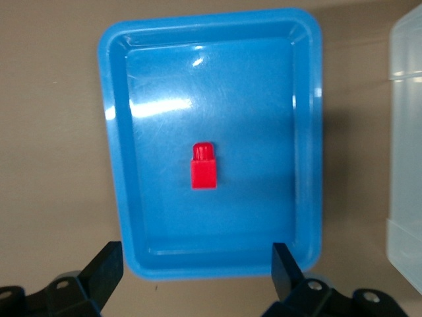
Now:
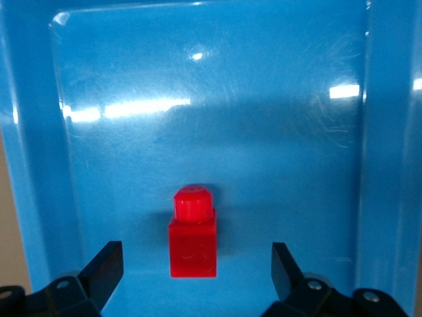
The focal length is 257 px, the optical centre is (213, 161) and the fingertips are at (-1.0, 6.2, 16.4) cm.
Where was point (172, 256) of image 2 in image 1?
[192, 177]
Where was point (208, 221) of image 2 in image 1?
[211, 158]
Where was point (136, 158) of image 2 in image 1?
[170, 128]
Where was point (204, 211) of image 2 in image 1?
[209, 153]
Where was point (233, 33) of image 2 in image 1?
[222, 59]
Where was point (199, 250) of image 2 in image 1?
[206, 173]
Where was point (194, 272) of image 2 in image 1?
[205, 185]
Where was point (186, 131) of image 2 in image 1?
[198, 112]
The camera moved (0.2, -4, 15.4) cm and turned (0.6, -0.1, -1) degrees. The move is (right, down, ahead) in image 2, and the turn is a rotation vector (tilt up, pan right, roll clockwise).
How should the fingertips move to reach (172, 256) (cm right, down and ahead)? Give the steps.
Same point in image 1: (192, 177)
Lens distortion: small
Corrected for the turn = (192, 177) rotated by (-0.6, 0.1, 1) degrees = (192, 179)
Parallax in y = 179 - 256 = -77 px
Pixels from centre = 179 - 161 = 18 px
Depth = (focal length × move down - pixels from centre × move ahead) / parallax = (257 × (-4) - 18 × 15.4) / (-77) = (-1028 - 277.2) / (-77) = -1305.2 / (-77) = 17.0 cm
Right of the camera = (x - centre x) × depth / focal length = (172 - 213) × 17.0 / 257 = -2.7 cm
Down from the camera = (y - centre y) × depth / focal length = (256 - 161) × 17.0 / 257 = 6.3 cm
Offset = (right, down, depth) - fingertips = (-2.7, 6.3, 17.0) - (-1.0, 6.2, 16.4) = (-1.7, 0.1, 0.6) cm
Between the fingers? maybe
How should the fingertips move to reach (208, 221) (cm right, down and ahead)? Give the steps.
Same point in image 1: (211, 158)
Lens distortion: small
Corrected for the turn = (211, 158) rotated by (-0.6, 0.1, 1) degrees = (211, 161)
Parallax in y = 161 - 221 = -60 px
Pixels from centre = 161 - 161 = 0 px
Depth = (focal length × move down - pixels from centre × move ahead) / parallax = (257 × (-4) - 0 × 15.4) / (-60) = (-1028 - 0) / (-60) = -1028 / (-60) = 17.1 cm
Right of the camera = (x - centre x) × depth / focal length = (208 - 213) × 17.1 / 257 = -0.3 cm
Down from the camera = (y - centre y) × depth / focal length = (221 - 161) × 17.1 / 257 = 4.0 cm
Offset = (right, down, depth) - fingertips = (-0.3, 4.0, 17.1) - (-1.0, 6.2, 16.4) = (0.7, -2.2, 0.7) cm
Between the fingers? no
